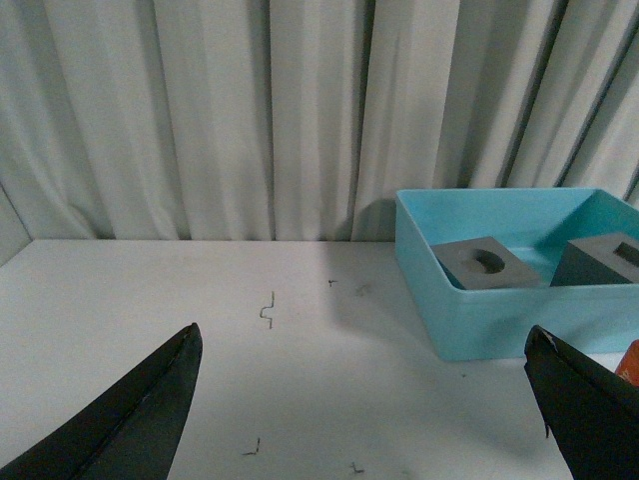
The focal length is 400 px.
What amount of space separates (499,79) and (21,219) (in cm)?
71.5

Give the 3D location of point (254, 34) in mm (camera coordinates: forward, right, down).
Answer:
(469, -77, -250)

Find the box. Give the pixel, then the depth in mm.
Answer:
[469,320], 396 mm

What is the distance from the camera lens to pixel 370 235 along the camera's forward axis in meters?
0.634

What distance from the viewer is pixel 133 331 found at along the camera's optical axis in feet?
1.522

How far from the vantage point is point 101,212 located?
23.90 inches

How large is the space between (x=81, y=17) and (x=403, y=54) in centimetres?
37.0

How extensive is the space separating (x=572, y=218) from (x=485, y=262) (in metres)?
0.253

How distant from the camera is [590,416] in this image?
0.079 metres

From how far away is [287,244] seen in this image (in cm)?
63.4

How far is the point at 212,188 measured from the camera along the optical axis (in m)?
0.575

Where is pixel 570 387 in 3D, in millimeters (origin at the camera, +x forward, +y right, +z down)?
(84, 53, 30)

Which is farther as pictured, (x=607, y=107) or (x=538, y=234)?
(x=538, y=234)

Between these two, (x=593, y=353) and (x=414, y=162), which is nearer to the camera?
(x=593, y=353)

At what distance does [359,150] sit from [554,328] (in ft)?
1.052

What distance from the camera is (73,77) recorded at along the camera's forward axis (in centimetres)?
47.8

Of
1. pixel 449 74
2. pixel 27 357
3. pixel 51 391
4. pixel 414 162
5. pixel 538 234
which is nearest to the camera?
pixel 51 391

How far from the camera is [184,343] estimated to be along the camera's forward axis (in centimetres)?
9.0
